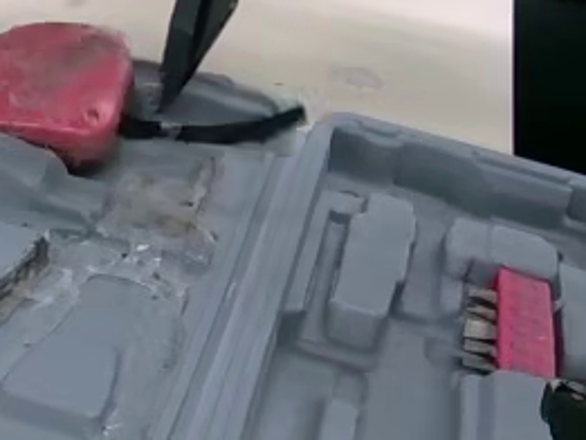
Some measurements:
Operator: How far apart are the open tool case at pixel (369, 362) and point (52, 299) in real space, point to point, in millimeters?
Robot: 91 millimeters
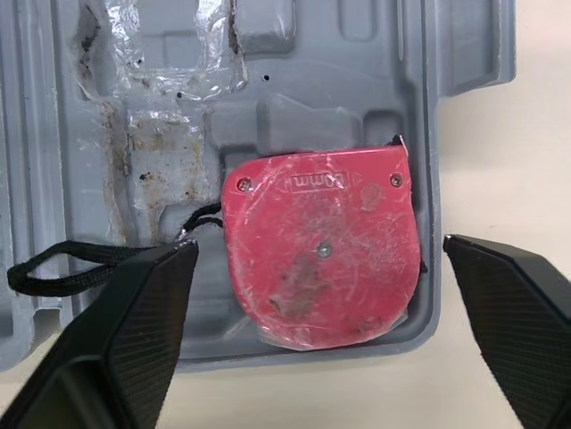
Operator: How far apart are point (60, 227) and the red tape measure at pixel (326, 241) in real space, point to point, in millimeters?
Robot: 85 millimeters
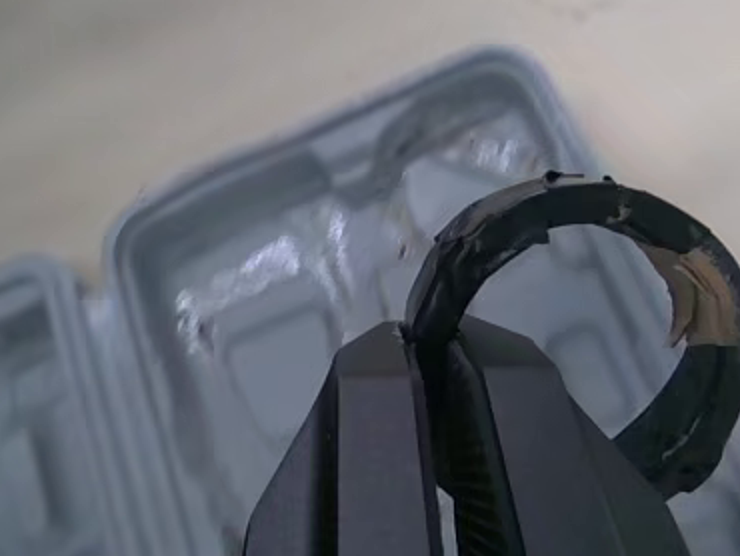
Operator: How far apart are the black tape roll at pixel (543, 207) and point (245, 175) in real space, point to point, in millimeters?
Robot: 131 millimeters
